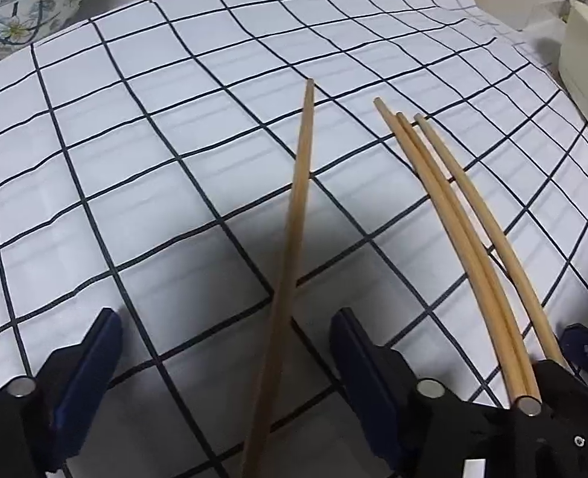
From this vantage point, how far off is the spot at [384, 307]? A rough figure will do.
Its depth is about 14 cm.

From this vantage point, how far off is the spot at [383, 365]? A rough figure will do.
Its depth is about 9 cm.

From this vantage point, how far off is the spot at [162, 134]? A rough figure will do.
Its depth is about 17 cm.

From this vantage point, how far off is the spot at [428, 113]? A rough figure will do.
Its depth is about 21 cm.

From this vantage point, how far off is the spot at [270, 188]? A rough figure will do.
Its depth is about 16 cm.

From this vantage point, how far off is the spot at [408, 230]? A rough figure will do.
Its depth is about 16 cm.

